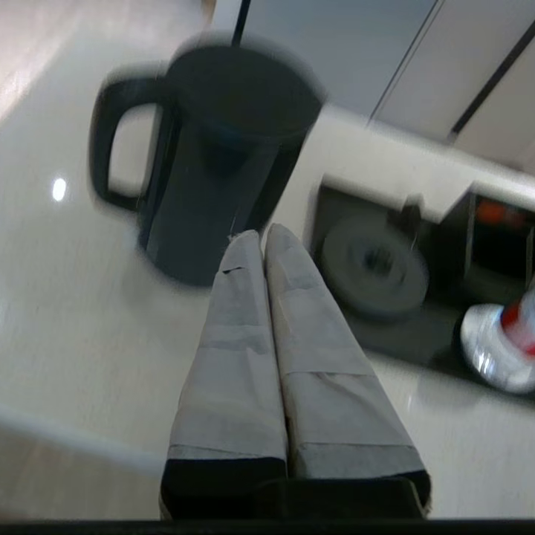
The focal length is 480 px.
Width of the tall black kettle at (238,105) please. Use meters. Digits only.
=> 0.176
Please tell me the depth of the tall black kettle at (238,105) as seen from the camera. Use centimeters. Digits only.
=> 38.6
